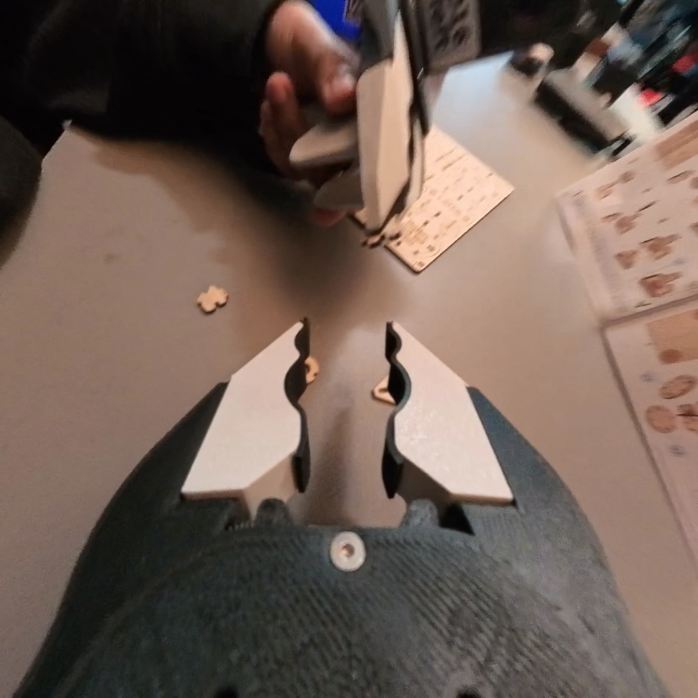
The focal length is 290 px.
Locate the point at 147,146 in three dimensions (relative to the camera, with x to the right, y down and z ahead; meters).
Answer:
(-0.151, -0.151, 0.219)

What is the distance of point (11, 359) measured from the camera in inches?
5.62

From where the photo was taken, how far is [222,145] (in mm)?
238

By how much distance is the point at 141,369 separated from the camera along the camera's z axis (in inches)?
6.12

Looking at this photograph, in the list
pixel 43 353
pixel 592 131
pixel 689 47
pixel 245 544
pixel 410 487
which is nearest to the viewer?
pixel 245 544

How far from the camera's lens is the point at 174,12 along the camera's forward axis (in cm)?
17.7

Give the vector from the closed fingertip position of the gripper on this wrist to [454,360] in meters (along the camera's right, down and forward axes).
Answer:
(0.076, 0.022, 0.056)

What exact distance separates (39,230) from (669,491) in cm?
44.0

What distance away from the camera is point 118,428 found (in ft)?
0.466

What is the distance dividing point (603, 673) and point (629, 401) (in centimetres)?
27.2

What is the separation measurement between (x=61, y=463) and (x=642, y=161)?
0.495 m

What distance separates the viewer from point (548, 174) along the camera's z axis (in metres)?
0.354

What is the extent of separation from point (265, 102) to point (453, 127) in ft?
0.883

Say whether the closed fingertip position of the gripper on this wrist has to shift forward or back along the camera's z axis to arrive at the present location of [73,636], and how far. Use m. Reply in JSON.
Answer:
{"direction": "back", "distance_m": 0.109}

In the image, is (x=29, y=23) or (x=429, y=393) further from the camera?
(x=29, y=23)

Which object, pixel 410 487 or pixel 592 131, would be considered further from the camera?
pixel 592 131

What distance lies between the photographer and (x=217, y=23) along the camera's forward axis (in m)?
0.176

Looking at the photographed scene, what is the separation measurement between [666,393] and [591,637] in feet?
0.873

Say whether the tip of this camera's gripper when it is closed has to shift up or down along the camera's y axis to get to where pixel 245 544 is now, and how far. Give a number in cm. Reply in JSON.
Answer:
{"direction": "down", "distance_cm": 4.8}

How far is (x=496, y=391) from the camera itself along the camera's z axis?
206mm

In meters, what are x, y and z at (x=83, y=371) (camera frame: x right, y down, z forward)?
(-0.135, 0.011, 0.148)

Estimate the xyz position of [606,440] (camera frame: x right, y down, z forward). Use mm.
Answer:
(186, 66, 212)

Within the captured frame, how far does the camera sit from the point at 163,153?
220 millimetres

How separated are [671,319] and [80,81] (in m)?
0.457

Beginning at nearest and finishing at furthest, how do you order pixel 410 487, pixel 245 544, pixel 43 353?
pixel 245 544 → pixel 410 487 → pixel 43 353

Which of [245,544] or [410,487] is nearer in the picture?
[245,544]

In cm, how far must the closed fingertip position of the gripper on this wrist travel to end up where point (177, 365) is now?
9.7
